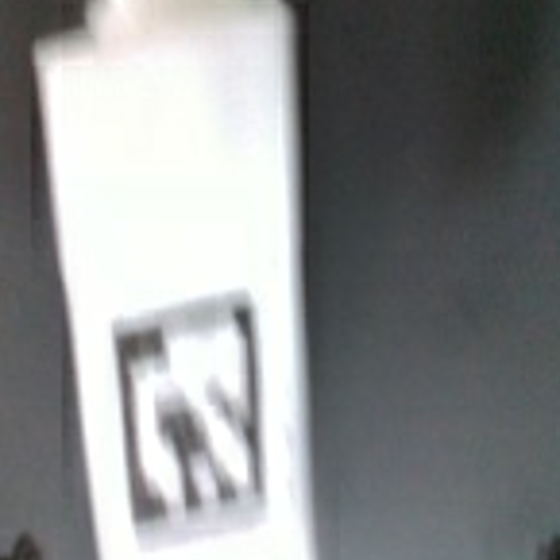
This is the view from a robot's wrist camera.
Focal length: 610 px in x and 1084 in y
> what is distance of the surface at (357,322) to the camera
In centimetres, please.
11.6 centimetres
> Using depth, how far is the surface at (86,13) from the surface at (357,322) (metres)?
0.058 metres
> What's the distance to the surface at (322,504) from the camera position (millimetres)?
122 millimetres
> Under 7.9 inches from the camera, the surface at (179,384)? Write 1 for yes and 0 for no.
1
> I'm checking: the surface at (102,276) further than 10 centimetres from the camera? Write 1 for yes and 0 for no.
0
